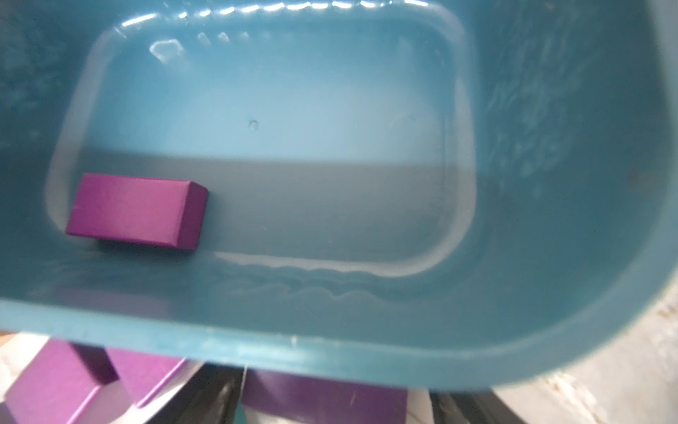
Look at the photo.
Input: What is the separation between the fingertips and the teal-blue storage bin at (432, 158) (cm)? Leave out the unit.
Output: 8.9
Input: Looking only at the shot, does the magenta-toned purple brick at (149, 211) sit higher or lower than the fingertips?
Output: higher
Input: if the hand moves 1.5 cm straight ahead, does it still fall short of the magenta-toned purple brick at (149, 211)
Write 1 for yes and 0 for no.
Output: 1
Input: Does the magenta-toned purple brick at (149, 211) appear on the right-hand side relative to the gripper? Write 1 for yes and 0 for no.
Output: 0
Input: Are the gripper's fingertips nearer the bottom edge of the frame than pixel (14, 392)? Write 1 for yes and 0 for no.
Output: 0
